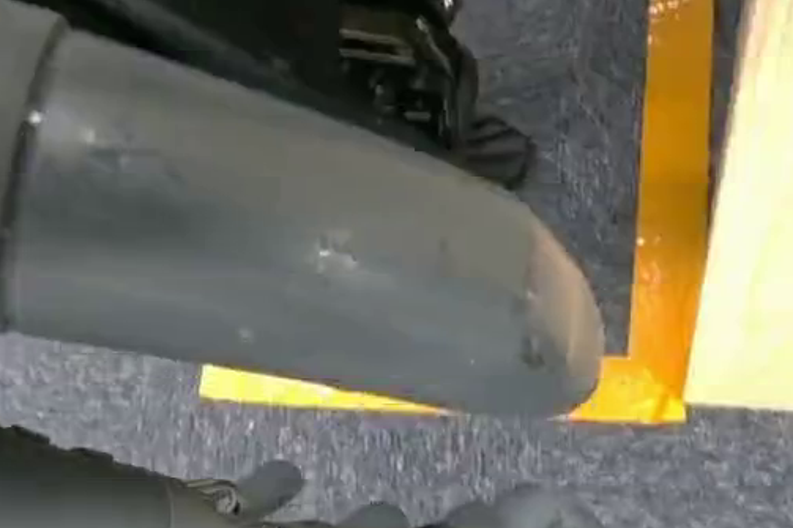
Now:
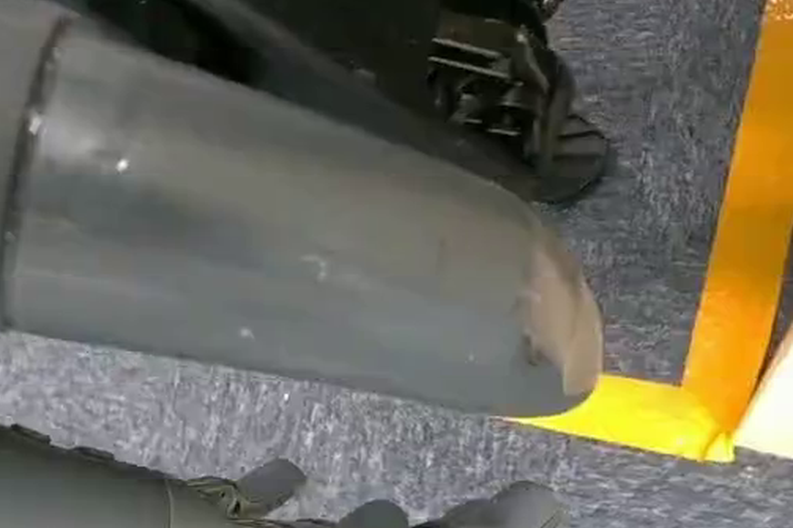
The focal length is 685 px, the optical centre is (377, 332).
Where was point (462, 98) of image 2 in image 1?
[377, 89]
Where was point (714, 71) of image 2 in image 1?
[614, 62]
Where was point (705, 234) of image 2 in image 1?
[628, 211]
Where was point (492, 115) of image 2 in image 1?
[406, 100]
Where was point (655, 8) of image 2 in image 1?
[551, 12]
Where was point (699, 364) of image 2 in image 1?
[640, 333]
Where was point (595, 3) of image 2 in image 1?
[496, 14]
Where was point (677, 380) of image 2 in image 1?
[622, 351]
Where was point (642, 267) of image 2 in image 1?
[576, 249]
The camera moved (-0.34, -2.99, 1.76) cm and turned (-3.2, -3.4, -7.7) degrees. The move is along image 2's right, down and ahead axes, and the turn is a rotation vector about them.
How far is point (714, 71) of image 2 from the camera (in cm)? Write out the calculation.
Same point in image 1: (614, 62)
Lens distortion: small
With the camera's turn undone = (614, 62) rotated by (3.2, 3.4, 7.7) degrees = (705, 49)
Shift in y = 49 - 71 = -22 px
Pixels from centre = 49 - 332 = -283 px
Depth = (focal length · move down - pixels from centre · move ahead) / shift = (685 · (-2.99) - (-283) · 1.76) / (-22) = (-2048.15 - (-498.08)) / (-22) = -1550.07 / (-22) = 70.5 cm
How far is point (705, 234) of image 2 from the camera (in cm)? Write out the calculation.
Same point in image 1: (628, 211)
Lens distortion: small
With the camera's turn undone = (628, 211) rotated by (3.2, 3.4, 7.7) degrees = (695, 207)
Shift in y = 207 - 234 = -27 px
Pixels from centre = 207 - 332 = -125 px
Depth = (focal length · move down - pixels from centre · move ahead) / shift = (685 · (-2.99) - (-125) · 1.76) / (-27) = (-2048.15 - (-220)) / (-27) = -1828.15 / (-27) = 67.7 cm
